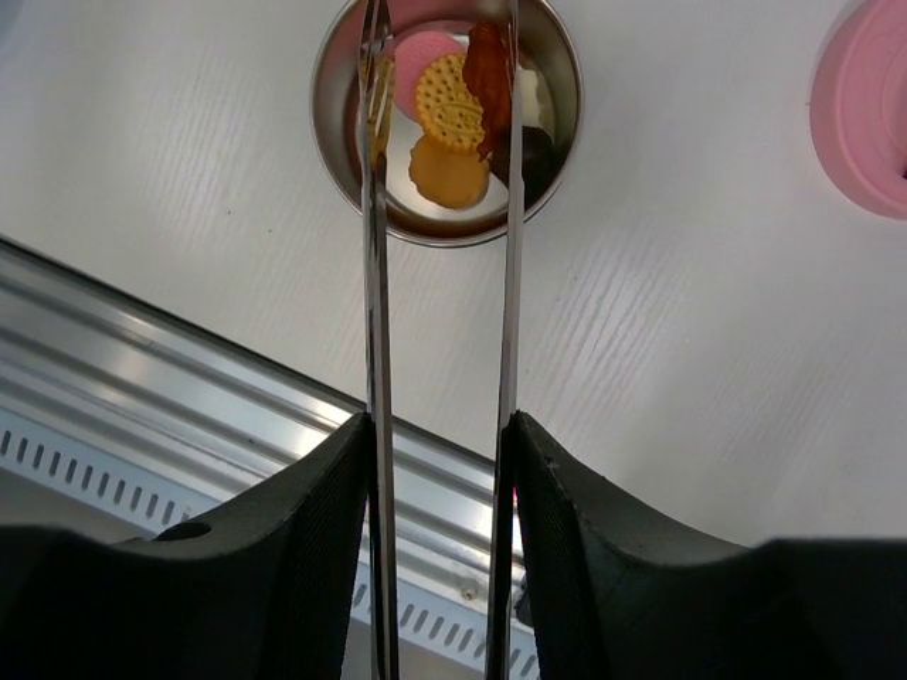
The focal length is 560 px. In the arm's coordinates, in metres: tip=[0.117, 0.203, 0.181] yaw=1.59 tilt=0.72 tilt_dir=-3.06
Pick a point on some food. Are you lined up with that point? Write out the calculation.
Food: at (448, 177)
Where the gripper would land, going straight down: (461, 333)
Offset right in the image ≈ -0.006 m
Offset up in the image ≈ 0.083 m
Image right, in the arm's axes = (cos(yaw), sin(yaw)) = (cos(1.59), sin(1.59)) = (-0.019, 1.000)
Image up, in the arm's axes = (-sin(yaw), cos(yaw)) = (-1.000, -0.019)
Move = offset right * image right + offset up * image up = -0.006 * (-0.019, 1.000) + 0.083 * (-1.000, -0.019) = (-0.083, -0.008) m
Goal = tip + move = (0.117, 0.203) + (-0.083, -0.008) = (0.034, 0.195) m
Distance to move = sqrt((-0.083)^2 + (-0.008)^2) = 0.083 m
Lined up (within 0.02 m)? 0.083 >= 0.02, so no
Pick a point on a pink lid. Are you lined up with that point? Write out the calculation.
Pink lid: at (858, 106)
Where the gripper would land, going straight down: (461, 333)
Offset right in the image ≈ 0.194 m
Offset up in the image ≈ 0.117 m
Image right, in the arm's axes = (cos(yaw), sin(yaw)) = (cos(1.59), sin(1.59)) = (-0.019, 1.000)
Image up, in the arm's axes = (-sin(yaw), cos(yaw)) = (-1.000, -0.019)
Move = offset right * image right + offset up * image up = 0.194 * (-0.019, 1.000) + 0.117 * (-1.000, -0.019) = (-0.121, 0.192) m
Goal = tip + move = (0.117, 0.203) + (-0.121, 0.192) = (-0.004, 0.395) m
Distance to move = sqrt((-0.121)^2 + 0.192^2) = 0.227 m
Lined up (within 0.02 m)? 0.227 >= 0.02, so no
